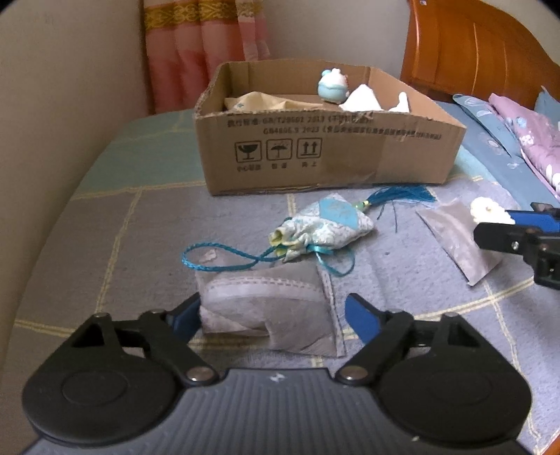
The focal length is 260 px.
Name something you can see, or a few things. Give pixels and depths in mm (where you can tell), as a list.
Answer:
- ring (488, 209)
- folded grey pouch (269, 308): 127 mm
- blue patterned sachet (329, 224): 175 mm
- flat pouch (455, 238): 178 mm
- cardboard box (350, 154): 207 mm

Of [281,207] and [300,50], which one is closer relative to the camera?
[281,207]

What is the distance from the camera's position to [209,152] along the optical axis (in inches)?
7.48

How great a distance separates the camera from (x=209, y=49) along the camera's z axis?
496mm

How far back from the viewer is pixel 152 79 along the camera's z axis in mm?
510

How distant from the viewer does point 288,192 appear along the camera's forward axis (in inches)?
9.03

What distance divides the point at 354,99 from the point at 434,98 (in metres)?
0.904

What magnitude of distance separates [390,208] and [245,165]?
0.132m

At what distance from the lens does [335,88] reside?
33.0 cm

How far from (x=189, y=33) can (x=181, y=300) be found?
61.9cm

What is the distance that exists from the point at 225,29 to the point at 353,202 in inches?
22.31

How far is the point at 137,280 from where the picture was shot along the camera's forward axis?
167 mm

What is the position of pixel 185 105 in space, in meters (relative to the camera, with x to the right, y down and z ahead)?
(-0.235, -0.334, 0.578)

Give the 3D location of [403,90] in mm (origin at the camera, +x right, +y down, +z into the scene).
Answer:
(175, -201, 289)

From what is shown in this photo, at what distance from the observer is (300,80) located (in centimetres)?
36.7

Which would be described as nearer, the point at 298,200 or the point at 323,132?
the point at 323,132

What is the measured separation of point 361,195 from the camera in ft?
0.753
